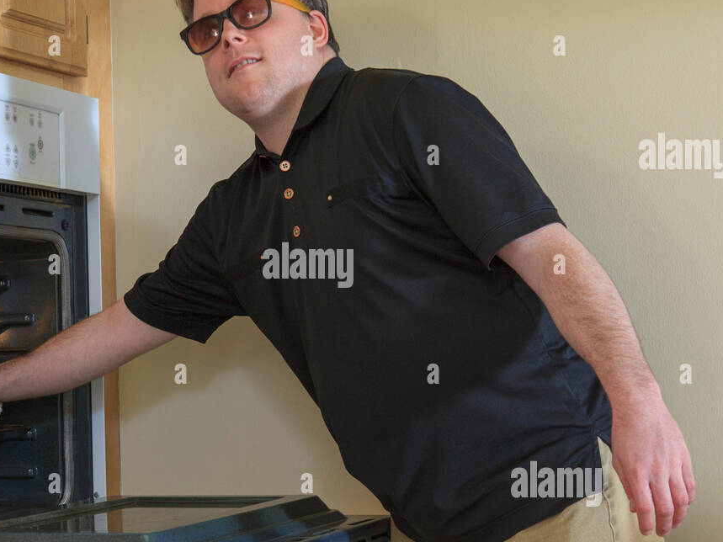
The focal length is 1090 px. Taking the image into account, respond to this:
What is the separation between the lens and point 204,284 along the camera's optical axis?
197 centimetres

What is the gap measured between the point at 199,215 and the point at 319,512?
23.6 inches

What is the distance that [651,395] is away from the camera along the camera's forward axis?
1413 millimetres

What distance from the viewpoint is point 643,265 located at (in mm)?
1872

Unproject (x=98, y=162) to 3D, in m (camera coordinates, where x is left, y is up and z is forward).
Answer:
(0.55, 0.23, 2.25)

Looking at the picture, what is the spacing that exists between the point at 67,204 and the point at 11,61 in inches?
12.0

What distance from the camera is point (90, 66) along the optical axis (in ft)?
7.48

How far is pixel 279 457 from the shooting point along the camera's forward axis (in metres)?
2.17

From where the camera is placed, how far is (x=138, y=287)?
2023 millimetres

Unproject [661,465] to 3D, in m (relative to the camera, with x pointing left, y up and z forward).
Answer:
(-0.38, -0.25, 1.38)

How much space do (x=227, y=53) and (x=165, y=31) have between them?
53cm

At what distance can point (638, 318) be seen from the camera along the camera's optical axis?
1.87 meters

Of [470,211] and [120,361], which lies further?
[120,361]

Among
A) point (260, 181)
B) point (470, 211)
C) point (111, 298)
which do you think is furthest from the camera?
point (111, 298)

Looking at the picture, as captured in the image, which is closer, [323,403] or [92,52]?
[323,403]

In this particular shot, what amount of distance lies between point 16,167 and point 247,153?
1.52 ft

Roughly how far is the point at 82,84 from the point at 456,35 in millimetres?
796

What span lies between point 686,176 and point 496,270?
0.41 meters

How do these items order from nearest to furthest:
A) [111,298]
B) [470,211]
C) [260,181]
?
[470,211], [260,181], [111,298]

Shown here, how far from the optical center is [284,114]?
185 cm

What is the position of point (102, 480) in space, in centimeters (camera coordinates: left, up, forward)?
(53, -43, 220)

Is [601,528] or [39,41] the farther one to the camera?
[39,41]

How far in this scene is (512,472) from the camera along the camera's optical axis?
5.30ft
